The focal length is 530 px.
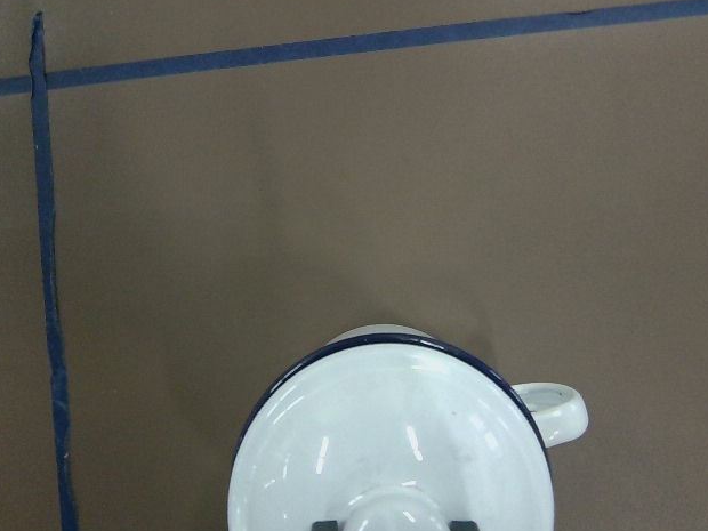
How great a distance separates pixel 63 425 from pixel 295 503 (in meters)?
0.187

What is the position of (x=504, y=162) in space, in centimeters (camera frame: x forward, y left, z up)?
(28.6, -8.1, 5.6)

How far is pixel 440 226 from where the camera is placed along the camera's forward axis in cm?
28.7

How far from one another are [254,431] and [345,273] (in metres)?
0.125

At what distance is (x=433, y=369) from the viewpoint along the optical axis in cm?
17.5

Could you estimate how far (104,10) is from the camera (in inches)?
11.77

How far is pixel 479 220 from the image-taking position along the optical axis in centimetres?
28.6

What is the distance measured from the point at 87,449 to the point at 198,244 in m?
0.128

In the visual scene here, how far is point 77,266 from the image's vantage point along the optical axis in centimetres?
29.6

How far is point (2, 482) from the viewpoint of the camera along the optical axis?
294 millimetres

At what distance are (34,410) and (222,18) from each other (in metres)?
0.241

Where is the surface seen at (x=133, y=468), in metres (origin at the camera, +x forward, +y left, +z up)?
(0.291, 0.121, -0.111)

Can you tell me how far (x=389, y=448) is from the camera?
0.170 m

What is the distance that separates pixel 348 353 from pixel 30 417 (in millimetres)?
220

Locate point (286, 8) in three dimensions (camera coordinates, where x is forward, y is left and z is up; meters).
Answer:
(0.294, 0.038, 0.143)

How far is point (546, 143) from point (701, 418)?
16.7cm

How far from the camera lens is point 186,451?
29.0 centimetres

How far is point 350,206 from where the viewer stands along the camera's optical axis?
290 millimetres
